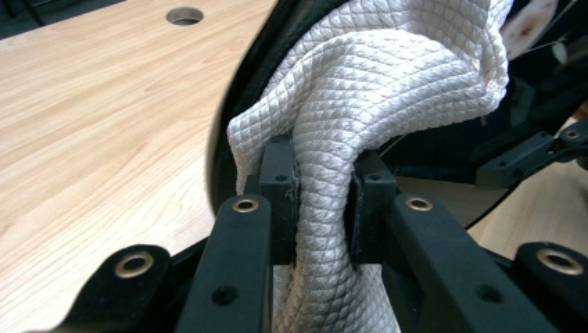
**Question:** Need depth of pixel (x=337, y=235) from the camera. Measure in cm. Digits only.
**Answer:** 8.5

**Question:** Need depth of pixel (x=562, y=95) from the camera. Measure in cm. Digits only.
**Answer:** 14.8

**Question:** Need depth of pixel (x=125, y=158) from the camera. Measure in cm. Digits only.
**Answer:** 26.1

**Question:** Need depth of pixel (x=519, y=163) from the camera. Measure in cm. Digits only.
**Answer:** 15.7

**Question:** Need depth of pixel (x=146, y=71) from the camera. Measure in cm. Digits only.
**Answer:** 33.1

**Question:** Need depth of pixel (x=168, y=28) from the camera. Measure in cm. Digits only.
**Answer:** 38.4

